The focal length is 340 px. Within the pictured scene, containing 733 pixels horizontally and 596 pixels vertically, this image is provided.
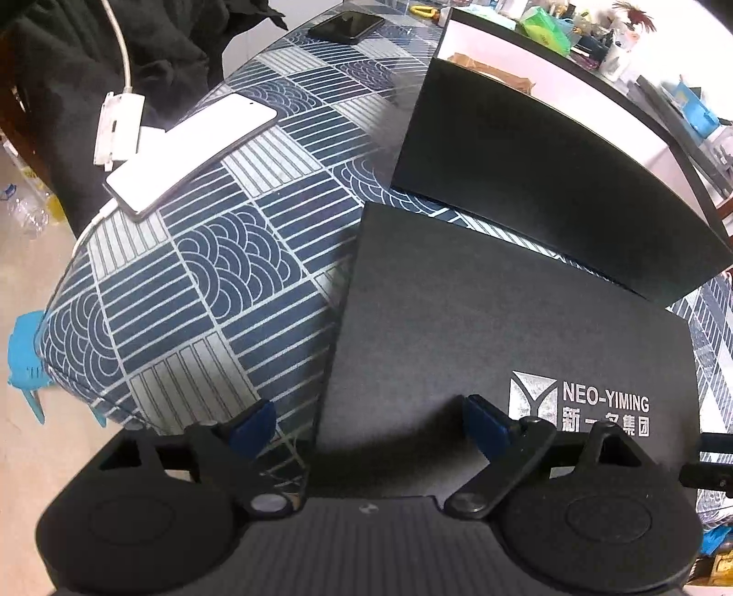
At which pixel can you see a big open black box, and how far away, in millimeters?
(541, 174), 191 millimeters

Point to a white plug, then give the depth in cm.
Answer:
[117,130], 24.5 cm

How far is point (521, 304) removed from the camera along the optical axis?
17.6 cm

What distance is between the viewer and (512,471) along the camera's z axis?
6.9 cm

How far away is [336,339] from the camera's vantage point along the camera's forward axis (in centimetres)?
15.3

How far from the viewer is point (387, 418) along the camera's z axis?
141mm

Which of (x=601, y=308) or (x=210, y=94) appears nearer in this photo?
(x=601, y=308)

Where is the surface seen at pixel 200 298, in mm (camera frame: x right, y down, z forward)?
(-102, -14, 191)

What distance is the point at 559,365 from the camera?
171 millimetres

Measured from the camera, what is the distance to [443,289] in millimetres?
170

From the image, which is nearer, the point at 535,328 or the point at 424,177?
the point at 535,328

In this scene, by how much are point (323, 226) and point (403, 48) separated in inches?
14.50

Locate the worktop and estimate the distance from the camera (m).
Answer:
(220, 274), 0.199 m

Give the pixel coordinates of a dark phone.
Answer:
(346, 25)

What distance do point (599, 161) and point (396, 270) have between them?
153 millimetres

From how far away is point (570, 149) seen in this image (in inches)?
6.51

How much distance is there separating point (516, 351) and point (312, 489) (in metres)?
0.120

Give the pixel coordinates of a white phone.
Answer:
[192, 151]

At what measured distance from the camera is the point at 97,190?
27.2cm

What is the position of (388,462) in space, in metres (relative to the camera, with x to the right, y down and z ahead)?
(0.008, 0.058, 0.133)

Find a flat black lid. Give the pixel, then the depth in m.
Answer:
(495, 330), 0.167 m

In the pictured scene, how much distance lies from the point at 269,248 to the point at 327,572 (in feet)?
0.651

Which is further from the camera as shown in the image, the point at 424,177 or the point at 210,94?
the point at 210,94
